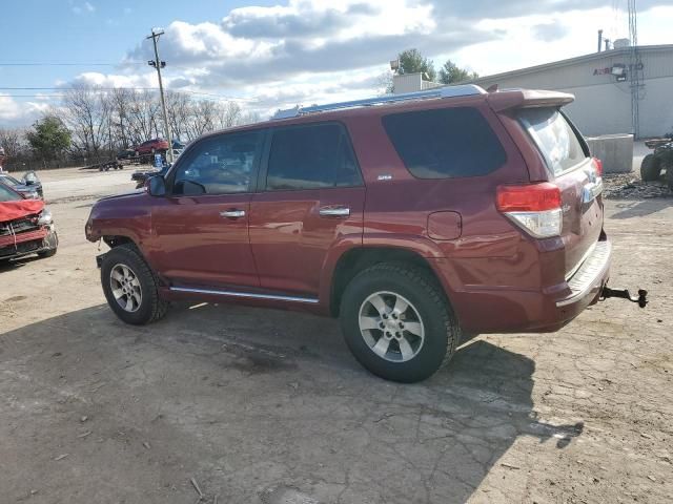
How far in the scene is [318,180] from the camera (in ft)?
13.4

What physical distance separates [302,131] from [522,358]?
245 cm

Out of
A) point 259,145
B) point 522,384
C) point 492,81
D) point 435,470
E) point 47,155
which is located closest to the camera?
point 435,470

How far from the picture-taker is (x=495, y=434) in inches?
126

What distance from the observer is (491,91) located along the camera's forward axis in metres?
3.59

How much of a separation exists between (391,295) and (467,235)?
2.36 ft

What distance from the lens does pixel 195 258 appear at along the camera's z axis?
16.1 feet

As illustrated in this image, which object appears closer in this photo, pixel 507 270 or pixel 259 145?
pixel 507 270

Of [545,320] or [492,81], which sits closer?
[545,320]

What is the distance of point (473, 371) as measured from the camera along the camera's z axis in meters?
4.02

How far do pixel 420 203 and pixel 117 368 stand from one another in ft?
9.55

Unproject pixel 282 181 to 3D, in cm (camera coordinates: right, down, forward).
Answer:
(-43, -56, 429)

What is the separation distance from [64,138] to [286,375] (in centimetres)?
6819

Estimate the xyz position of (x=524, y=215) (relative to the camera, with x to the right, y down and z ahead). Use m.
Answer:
(1.11, -0.21, 3.20)

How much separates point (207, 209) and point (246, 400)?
1736mm

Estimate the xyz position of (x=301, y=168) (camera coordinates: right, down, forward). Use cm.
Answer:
(-27, -65, 420)

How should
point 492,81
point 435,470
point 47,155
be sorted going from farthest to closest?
point 47,155
point 492,81
point 435,470

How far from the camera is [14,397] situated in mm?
4188

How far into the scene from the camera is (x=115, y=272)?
561 centimetres

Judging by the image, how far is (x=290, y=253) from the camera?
421cm

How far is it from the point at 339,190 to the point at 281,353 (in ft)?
5.08

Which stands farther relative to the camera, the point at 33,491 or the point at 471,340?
the point at 471,340

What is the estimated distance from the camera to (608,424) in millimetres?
3201
